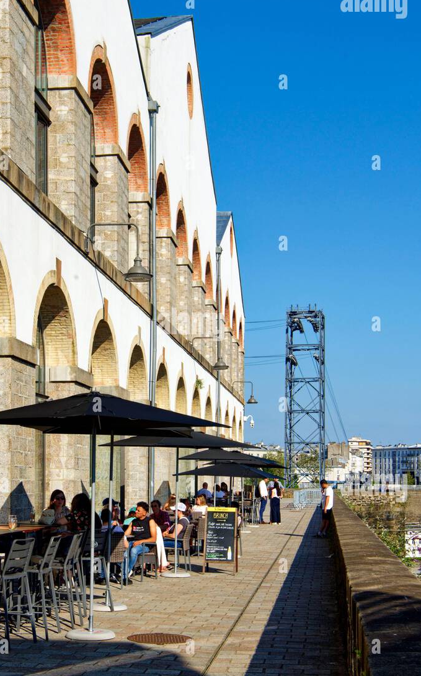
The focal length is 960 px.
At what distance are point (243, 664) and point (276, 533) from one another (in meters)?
21.2

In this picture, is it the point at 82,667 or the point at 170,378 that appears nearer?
the point at 82,667

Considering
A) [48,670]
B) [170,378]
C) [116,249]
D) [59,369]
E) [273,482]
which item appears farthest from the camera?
[273,482]

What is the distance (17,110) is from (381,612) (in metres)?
10.7

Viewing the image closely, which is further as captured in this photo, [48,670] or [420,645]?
[48,670]

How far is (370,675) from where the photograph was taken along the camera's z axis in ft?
13.6

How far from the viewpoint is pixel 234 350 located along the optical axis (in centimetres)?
5513

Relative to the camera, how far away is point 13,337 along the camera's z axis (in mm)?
13799

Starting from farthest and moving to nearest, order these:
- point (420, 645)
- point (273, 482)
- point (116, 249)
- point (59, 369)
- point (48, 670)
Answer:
point (273, 482)
point (116, 249)
point (59, 369)
point (48, 670)
point (420, 645)

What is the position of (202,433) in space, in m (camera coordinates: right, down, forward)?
(-0.14, 1.68, 16.88)

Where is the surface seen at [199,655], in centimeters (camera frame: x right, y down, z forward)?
(-9, 276, 833)

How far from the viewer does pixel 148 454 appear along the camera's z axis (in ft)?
82.8

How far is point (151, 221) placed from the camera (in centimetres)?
2651

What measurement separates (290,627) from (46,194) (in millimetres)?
10186

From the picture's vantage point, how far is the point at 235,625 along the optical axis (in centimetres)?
1024

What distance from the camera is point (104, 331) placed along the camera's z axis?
20588 millimetres

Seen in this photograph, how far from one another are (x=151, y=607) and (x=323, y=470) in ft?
225

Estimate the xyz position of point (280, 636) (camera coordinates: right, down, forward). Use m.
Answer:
(0.70, 2.99, 9.60)

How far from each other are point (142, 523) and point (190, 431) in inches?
62.8

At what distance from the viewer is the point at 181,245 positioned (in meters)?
34.4

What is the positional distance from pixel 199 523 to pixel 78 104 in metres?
7.96

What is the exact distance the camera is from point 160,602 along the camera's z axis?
1197 cm

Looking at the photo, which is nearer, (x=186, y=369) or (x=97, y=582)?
(x=97, y=582)
